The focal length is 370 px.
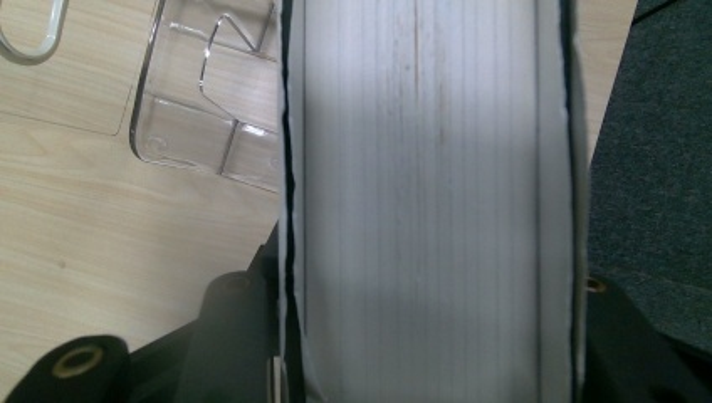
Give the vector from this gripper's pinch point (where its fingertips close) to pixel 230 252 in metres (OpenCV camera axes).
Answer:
(-0.111, 0.036, 0.185)

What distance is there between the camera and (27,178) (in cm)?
30.1

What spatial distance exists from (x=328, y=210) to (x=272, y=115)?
0.247m

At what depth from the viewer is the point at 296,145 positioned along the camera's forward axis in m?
0.064

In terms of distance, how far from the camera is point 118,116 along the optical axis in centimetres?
29.6

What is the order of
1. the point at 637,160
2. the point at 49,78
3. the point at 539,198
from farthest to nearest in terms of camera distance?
the point at 637,160 > the point at 49,78 > the point at 539,198

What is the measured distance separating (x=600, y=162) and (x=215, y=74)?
0.970 meters

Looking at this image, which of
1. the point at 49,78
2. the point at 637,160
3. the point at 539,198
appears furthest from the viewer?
the point at 637,160

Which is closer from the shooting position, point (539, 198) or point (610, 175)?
point (539, 198)

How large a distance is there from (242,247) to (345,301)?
0.822 ft

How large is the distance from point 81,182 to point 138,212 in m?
0.054

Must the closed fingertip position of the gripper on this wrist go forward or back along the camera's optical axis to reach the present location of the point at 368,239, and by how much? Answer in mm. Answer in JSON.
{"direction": "back", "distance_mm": 48}

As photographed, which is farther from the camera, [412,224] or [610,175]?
[610,175]

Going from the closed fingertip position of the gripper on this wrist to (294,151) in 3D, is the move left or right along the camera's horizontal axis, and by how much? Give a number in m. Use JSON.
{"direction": "left", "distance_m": 0.020}

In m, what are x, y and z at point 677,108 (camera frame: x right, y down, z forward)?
(0.810, -0.233, 0.911)

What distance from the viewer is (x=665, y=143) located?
915 mm

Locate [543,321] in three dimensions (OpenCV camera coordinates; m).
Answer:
(0.032, 0.020, 0.061)

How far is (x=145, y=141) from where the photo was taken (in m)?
0.296

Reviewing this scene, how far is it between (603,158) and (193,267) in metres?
1.001

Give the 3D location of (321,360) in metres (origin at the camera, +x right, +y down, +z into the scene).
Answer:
(-0.006, 0.028, 0.065)

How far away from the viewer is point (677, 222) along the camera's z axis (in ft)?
3.021

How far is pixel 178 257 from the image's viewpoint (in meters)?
0.299

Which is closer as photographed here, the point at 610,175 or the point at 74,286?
the point at 74,286

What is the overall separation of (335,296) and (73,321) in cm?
34.5

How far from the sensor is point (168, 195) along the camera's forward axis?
0.297m

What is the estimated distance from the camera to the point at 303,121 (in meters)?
0.064

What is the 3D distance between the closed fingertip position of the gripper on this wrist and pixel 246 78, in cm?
23.0
